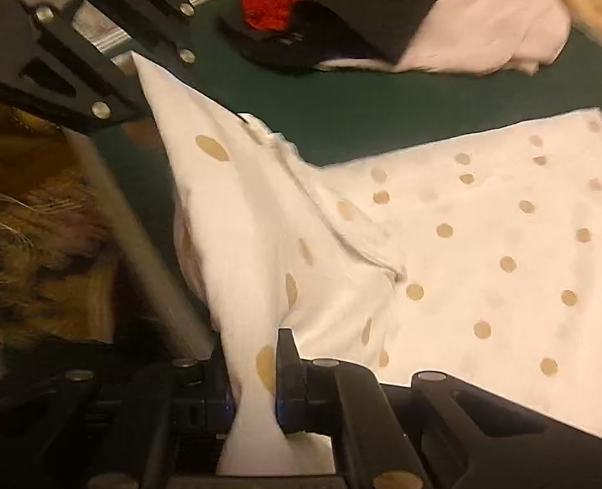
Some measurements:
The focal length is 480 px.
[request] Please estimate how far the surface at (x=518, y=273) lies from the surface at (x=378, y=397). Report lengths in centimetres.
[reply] The surface at (x=378, y=397) lies at a distance from the surface at (x=518, y=273) of about 24.4 centimetres.
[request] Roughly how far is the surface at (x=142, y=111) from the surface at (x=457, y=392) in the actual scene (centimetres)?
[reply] Taking depth into account, the surface at (x=142, y=111) and the surface at (x=457, y=392) are 14.7 centimetres apart.
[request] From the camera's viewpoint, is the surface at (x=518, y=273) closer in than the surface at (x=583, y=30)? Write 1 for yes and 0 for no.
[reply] 1
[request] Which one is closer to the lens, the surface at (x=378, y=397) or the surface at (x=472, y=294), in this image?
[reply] Of the surface at (x=378, y=397) and the surface at (x=472, y=294), the camera is closer to the surface at (x=378, y=397).
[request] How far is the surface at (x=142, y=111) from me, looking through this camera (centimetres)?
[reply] Relative to the camera, the surface at (x=142, y=111) sits at a depth of 17.3 centimetres.
